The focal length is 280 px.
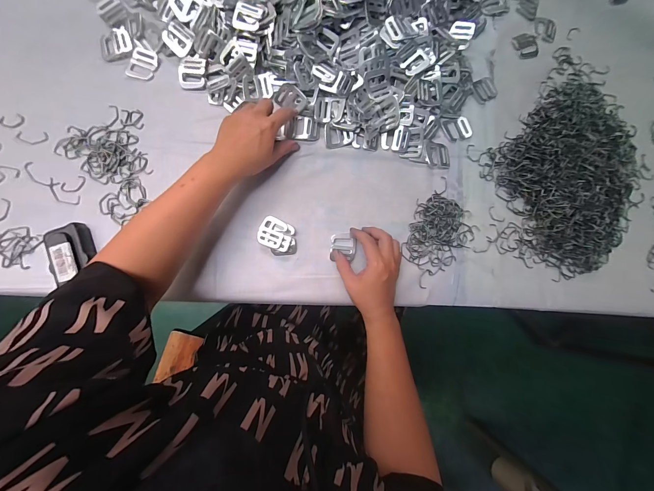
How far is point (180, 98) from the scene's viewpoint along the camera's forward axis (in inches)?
17.04

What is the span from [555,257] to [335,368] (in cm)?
42.1

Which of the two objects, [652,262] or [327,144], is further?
[652,262]

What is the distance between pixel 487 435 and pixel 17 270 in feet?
5.234

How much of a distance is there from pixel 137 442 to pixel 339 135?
424 millimetres

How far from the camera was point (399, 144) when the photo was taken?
1.469ft

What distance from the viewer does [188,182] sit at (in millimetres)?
334

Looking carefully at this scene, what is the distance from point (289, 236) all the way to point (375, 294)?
0.148 meters

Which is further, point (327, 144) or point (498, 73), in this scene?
point (498, 73)

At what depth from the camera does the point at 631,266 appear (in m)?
0.507

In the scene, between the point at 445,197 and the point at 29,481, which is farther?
the point at 445,197

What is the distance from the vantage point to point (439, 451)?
1309 millimetres

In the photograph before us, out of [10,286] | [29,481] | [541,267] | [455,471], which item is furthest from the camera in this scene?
[455,471]

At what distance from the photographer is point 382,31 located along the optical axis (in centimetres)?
42.4

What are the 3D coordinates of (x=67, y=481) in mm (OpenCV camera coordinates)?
(-116, 105, 125)

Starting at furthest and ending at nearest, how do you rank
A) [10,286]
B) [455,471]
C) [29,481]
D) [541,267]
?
[455,471], [541,267], [10,286], [29,481]

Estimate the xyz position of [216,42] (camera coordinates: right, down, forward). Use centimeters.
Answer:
(-16.6, -30.5, 42.2)

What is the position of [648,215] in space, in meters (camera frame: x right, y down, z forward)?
(0.561, -0.053, 0.489)

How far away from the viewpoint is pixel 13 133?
1.318 ft

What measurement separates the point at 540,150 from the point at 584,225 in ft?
0.449

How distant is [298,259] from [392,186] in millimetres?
191

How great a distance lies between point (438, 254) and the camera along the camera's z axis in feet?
1.459

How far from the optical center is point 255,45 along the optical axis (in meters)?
0.427
